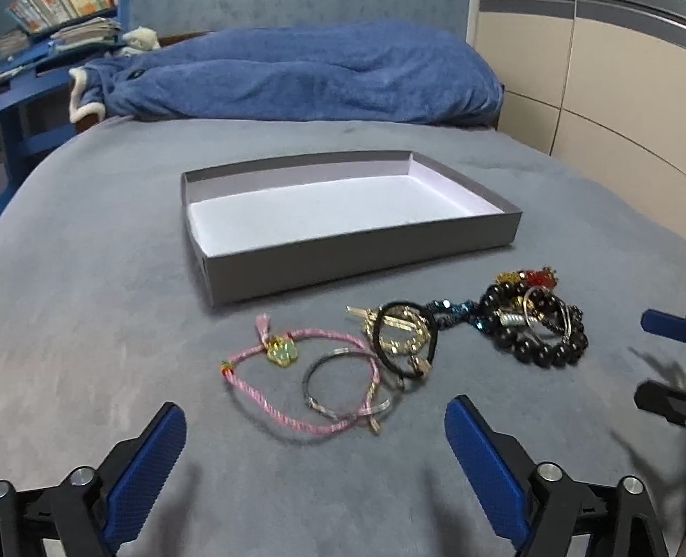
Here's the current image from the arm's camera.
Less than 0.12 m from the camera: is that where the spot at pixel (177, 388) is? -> No
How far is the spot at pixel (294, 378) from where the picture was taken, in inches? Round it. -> Around 6 in
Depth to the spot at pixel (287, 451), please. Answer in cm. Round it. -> Around 13 cm
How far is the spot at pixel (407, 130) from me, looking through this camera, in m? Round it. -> Around 0.81 m
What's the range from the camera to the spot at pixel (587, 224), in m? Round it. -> Around 0.43 m
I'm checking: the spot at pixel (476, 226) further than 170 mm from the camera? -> Yes
